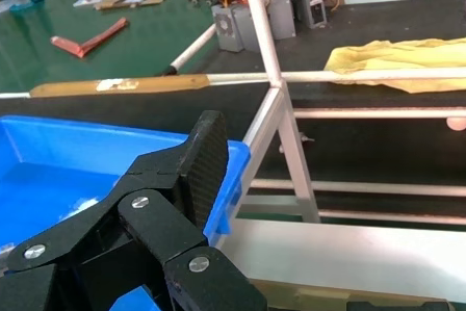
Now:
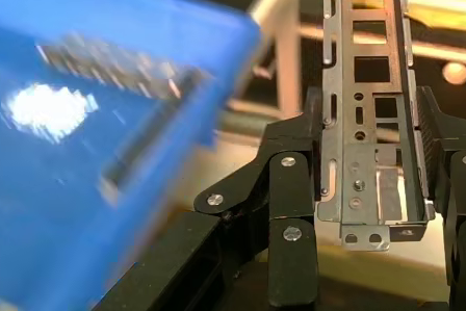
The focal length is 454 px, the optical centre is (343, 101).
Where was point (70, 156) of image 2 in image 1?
hidden
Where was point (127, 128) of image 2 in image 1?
hidden
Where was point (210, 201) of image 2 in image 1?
on the gripper
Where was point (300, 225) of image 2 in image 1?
on the gripper
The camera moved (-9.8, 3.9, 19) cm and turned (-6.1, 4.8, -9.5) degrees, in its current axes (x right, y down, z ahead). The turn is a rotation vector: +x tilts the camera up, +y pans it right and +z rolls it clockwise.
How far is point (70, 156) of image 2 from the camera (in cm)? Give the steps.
Match in image 1: hidden, so can't triangulate
Depth ~ 29.3 cm
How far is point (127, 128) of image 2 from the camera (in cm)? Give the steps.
Match in image 1: hidden, so can't triangulate
Depth ~ 31.9 cm
